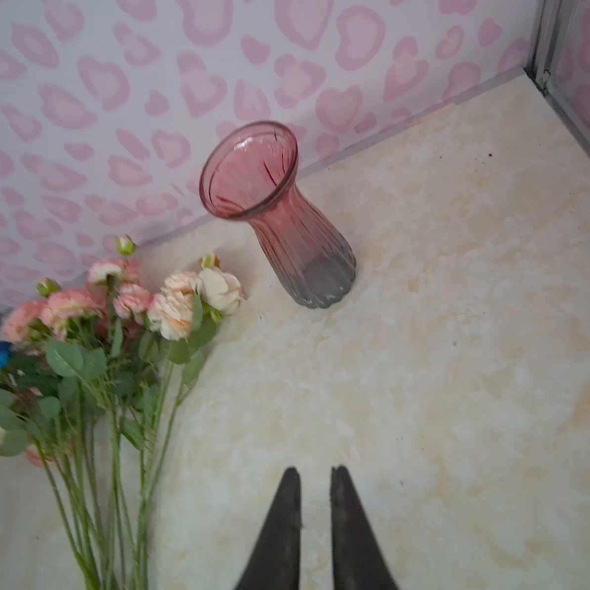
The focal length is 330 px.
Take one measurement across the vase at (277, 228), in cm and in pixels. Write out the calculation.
Physical size ≈ 22.0 cm
Opposite edges: (230, 134), (317, 307)
Apparent size = sqrt((317 - 230)^2 + (307 - 134)^2) = 194 px
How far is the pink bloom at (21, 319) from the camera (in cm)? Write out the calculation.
Physical size ≈ 6.5 cm
Opposite edges: (10, 341), (32, 301)
Apparent size = sqrt((32 - 10)^2 + (341 - 301)^2) = 46 px
Depth = focal length * physical size / apparent size = 330 * 6.5 / 46 = 46.6 cm
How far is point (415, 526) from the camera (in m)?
0.335
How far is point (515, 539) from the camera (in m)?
0.303
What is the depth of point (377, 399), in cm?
39.2
